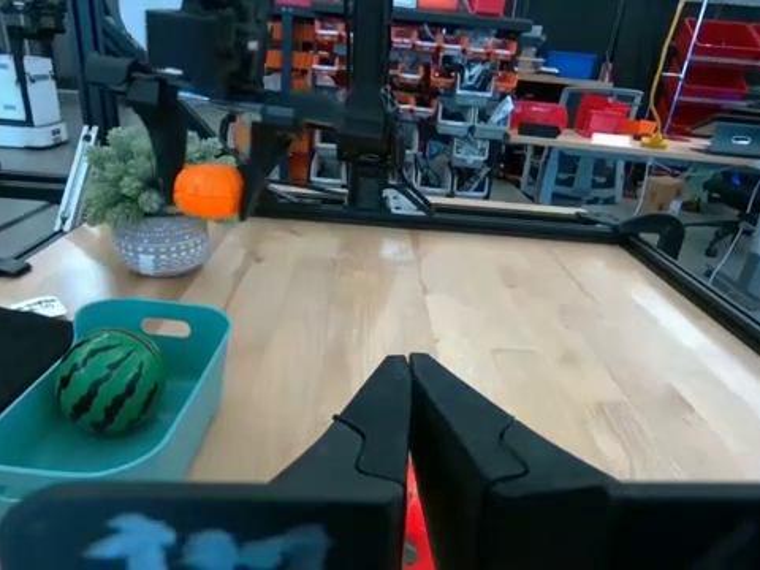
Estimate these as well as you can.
Prompt: Can you estimate how wide the orange ball @ (211, 182) actually is in millimeters? Digits only.
Response: 47

Prompt: Depth comparison between the teal container @ (34, 452) and the orange ball @ (211, 182): which is farther?
Response: orange ball

Prompt: What distance separates the dark green striped ball @ (111, 374) from the camera in millimeters? Digits only.
Response: 281

